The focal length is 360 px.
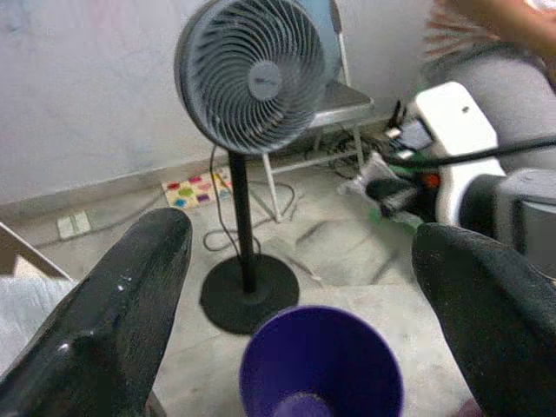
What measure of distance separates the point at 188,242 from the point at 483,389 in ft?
0.259

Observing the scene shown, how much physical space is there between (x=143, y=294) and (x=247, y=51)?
0.556 m

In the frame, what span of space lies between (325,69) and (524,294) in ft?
2.044

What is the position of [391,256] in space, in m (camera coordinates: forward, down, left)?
(1.186, 0.162, -0.371)

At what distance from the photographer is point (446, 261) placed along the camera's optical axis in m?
0.087

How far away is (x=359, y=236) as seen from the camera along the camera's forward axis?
124.8 centimetres

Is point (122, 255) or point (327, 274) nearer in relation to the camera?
point (122, 255)

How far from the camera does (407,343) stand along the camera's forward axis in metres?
0.954

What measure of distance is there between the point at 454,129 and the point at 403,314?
0.903 metres

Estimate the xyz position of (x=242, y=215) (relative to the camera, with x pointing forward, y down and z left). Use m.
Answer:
(0.852, 0.018, 0.091)

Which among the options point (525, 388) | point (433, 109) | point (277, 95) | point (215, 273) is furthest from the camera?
point (215, 273)

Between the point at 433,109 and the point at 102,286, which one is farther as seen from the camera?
the point at 433,109

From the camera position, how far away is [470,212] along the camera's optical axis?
22.8cm

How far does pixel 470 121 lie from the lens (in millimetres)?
231

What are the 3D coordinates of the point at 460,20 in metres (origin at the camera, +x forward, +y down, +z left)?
(0.877, -0.469, -0.449)

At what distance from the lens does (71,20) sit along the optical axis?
3.371 ft

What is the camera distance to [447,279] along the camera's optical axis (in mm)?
85

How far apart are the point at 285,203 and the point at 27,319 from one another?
1178 mm

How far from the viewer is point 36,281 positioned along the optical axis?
0.726 ft

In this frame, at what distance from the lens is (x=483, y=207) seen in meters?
0.220

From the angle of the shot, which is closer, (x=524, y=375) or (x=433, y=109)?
(x=524, y=375)

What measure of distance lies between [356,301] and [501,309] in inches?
40.49

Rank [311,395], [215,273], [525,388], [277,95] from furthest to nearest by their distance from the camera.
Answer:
[215,273] → [311,395] → [277,95] → [525,388]
